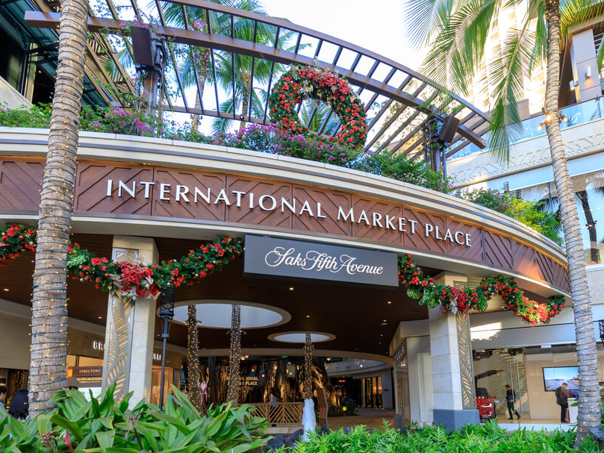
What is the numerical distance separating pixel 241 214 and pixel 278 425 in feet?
42.9

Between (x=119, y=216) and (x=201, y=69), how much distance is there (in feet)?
46.6

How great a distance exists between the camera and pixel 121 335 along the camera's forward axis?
7.78 metres

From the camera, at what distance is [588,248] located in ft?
54.0

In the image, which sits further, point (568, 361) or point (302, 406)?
point (302, 406)

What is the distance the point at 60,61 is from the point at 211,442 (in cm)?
460

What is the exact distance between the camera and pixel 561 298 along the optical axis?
14.0m

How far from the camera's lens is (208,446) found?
3778 mm

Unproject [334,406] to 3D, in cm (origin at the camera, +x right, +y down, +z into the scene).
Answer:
(191, 1039, 2865)

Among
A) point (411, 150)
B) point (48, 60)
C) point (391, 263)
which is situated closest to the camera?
point (391, 263)

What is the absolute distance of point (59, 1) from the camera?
708 inches

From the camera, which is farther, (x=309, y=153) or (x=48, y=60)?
(x=48, y=60)

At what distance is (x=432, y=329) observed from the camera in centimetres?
1111

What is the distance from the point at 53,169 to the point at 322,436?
4008 mm

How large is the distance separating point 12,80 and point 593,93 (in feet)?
68.9

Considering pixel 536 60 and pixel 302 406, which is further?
pixel 302 406

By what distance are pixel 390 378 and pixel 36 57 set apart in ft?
104

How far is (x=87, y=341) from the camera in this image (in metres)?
16.8

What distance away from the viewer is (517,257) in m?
11.5

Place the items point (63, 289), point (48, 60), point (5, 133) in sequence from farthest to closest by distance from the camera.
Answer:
1. point (48, 60)
2. point (5, 133)
3. point (63, 289)

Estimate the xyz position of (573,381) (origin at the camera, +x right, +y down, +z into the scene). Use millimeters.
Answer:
(8676, 4971, 15587)

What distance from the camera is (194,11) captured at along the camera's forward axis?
63.3 ft

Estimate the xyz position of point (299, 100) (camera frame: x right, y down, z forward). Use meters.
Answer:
(-0.06, -2.79, 11.12)
